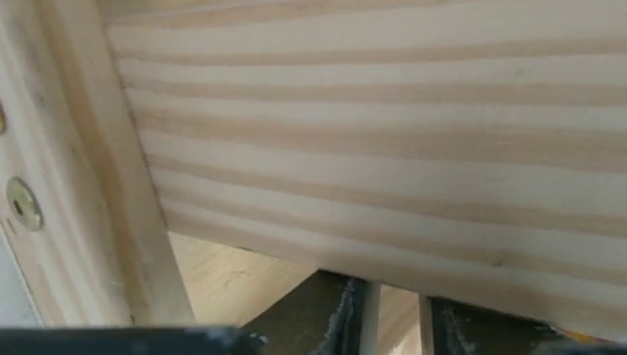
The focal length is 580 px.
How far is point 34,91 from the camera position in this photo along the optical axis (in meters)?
0.121

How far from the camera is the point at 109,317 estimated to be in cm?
13.8

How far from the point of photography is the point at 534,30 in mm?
63

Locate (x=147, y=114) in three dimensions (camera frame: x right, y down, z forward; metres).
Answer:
(-0.033, -0.013, 0.122)

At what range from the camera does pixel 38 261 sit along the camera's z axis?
0.152 metres

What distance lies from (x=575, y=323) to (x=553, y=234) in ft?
0.045

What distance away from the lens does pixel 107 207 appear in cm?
12.7

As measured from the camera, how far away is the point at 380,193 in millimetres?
89

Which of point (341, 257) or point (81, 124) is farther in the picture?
point (81, 124)

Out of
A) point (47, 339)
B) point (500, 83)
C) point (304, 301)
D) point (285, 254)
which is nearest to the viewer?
point (47, 339)

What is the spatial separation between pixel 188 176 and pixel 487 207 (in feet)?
0.215

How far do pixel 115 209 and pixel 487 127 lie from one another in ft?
0.278

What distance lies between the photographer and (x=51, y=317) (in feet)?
0.530

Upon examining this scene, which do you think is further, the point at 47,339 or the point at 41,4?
the point at 41,4

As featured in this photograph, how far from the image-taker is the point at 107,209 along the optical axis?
0.417ft

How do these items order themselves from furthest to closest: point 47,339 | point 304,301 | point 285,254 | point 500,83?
point 285,254 → point 304,301 → point 500,83 → point 47,339

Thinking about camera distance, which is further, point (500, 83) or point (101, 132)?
point (101, 132)

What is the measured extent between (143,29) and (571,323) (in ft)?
0.299

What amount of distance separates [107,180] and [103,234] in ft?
0.038

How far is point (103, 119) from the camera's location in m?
0.124

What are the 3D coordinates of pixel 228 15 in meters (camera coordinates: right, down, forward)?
(-0.013, -0.026, 0.097)

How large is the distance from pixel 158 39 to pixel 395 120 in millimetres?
54

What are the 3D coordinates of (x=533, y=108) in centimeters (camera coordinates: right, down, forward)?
(2.6, -0.8, 6.7)
